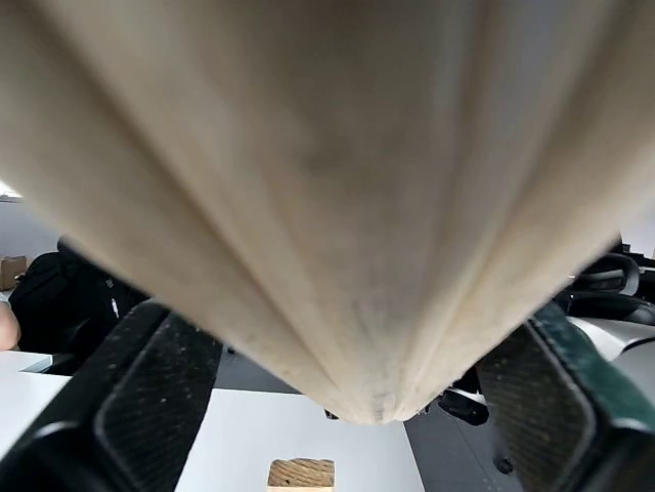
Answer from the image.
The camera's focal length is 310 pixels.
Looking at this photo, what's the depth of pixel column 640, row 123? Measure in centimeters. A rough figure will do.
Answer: Estimated at 6 centimeters.
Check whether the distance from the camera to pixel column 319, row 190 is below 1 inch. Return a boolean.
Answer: False
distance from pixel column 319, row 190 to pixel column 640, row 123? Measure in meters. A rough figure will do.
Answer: It comes to 0.07 meters.
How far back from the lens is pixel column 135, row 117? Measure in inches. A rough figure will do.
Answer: The depth is 3 inches.
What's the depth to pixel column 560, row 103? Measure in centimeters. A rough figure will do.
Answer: Estimated at 6 centimeters.
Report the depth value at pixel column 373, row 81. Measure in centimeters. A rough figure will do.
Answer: I'd say 6 centimeters.
